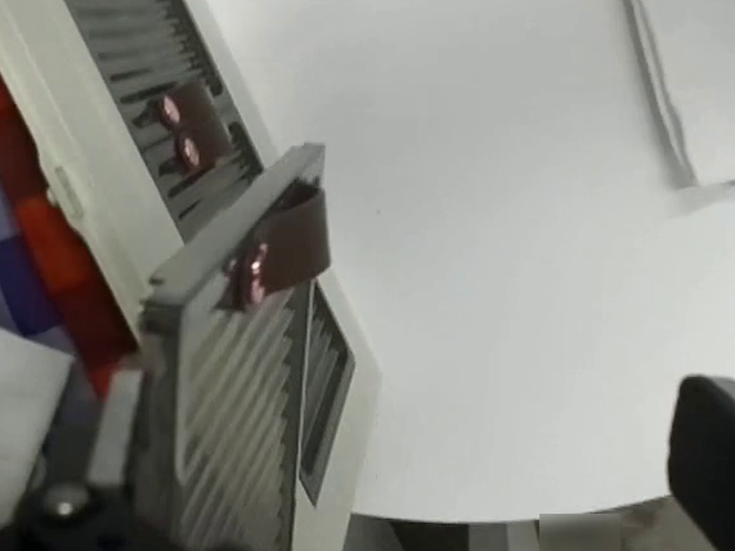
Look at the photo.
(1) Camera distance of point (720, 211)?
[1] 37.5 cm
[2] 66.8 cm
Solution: 2
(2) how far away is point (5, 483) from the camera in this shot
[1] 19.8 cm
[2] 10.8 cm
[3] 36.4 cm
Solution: 3
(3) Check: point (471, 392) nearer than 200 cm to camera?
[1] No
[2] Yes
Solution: 2
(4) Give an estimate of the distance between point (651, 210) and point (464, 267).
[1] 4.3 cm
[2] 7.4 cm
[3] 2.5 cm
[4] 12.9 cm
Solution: 4
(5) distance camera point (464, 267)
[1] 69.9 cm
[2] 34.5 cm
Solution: 1
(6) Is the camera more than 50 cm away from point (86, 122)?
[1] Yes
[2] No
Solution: 2
